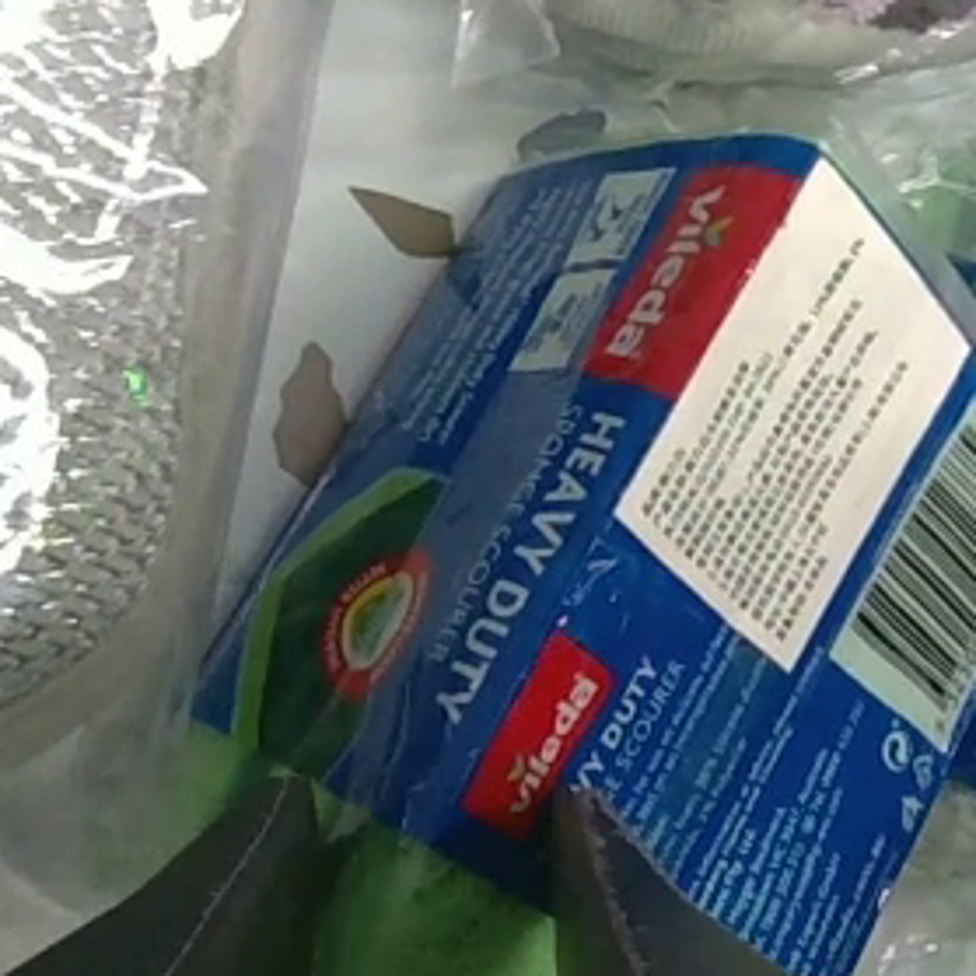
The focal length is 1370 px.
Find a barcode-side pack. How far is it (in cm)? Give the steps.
Position in the image: (673, 529)
Opposite edges: (497, 878), (869, 204)
Apparent size = √((869 − 497)² + (878 − 204)²) = 770 px
Real size ≈ 8.8 cm
Distance = focal length × real size ÷ apparent size = 1370 × 8.8 ÷ 770 = 15.7 cm
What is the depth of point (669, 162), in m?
0.163
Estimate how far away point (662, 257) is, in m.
0.154
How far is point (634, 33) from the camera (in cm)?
16.4
